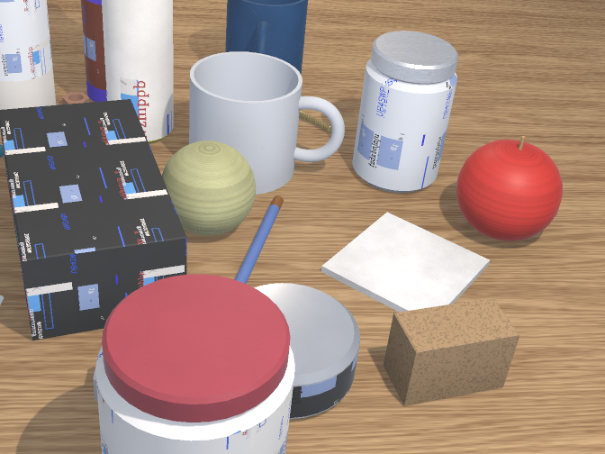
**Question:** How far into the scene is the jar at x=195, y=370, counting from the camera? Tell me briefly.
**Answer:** Roughly 36.2 centimeters.

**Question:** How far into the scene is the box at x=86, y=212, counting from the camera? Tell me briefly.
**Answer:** Roughly 52.3 centimeters.

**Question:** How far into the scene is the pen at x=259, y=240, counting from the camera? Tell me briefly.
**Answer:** Roughly 60.5 centimeters.

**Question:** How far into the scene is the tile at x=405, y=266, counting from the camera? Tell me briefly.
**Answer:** Roughly 60.0 centimeters.

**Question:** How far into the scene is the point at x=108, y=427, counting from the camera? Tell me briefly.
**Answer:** Roughly 37.9 centimeters.

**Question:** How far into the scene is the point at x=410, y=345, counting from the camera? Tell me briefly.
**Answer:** Roughly 48.2 centimeters.

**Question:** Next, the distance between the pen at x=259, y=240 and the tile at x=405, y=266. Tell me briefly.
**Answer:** Around 10.4 centimeters, point to point.

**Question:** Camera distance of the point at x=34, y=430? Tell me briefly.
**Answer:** Somewhere near 46.6 centimeters.

